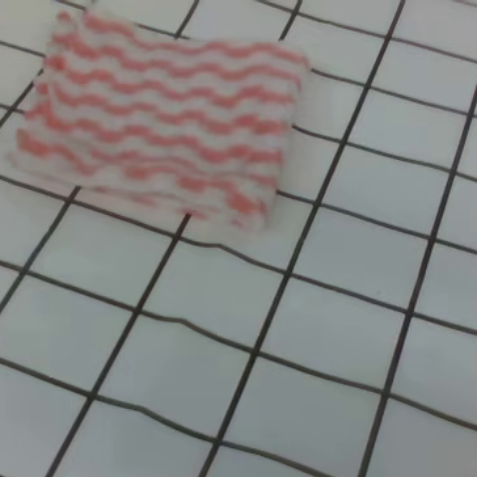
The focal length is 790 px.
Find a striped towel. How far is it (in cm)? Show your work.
Location: (142, 117)
Opposite edges: (37, 77), (286, 143)
Apparent size = sqrt((286 - 37)**2 + (143 - 77)**2) = 258 px
Real size ~ 11.2 cm
Depth = focal length * real size / apparent size = 790 * 11.2 / 258 = 34.3 cm
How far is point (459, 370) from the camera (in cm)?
29.0
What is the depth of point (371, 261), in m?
0.316
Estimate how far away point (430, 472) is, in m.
0.269
